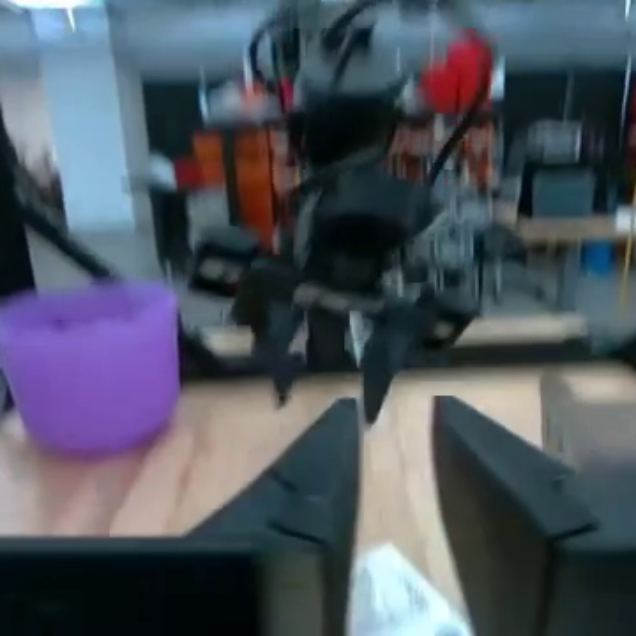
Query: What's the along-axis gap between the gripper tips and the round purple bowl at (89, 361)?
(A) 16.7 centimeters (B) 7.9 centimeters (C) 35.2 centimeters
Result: C
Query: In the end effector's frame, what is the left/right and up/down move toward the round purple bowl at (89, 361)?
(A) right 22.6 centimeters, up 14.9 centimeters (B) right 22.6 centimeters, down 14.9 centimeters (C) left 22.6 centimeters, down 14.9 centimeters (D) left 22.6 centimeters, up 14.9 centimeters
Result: C
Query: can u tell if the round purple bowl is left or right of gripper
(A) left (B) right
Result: A
